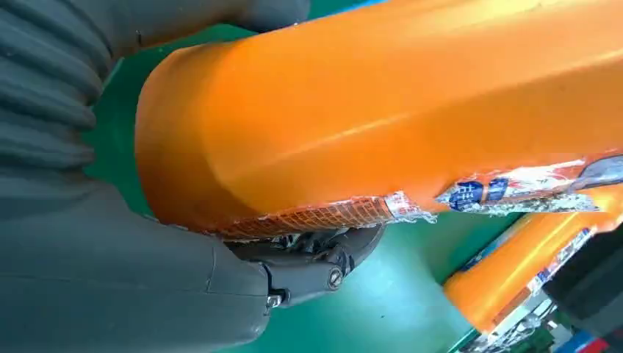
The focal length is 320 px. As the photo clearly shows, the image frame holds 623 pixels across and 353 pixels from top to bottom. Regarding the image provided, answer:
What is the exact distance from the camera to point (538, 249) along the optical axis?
0.379m

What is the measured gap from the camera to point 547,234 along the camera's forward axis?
0.378 metres

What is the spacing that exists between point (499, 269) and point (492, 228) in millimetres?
51

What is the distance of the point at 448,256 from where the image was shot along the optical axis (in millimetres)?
392

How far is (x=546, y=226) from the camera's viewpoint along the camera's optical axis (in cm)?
38.0

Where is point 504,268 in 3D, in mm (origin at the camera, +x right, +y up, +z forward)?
(236, -111, 387)

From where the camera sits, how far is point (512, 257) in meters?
0.387

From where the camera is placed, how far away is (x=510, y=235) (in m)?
0.401

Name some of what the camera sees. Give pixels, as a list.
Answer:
- held bottle [383,110]

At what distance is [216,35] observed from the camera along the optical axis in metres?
0.142

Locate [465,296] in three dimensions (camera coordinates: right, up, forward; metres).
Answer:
(0.192, -0.148, 0.396)

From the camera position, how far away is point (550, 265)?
38.1 cm
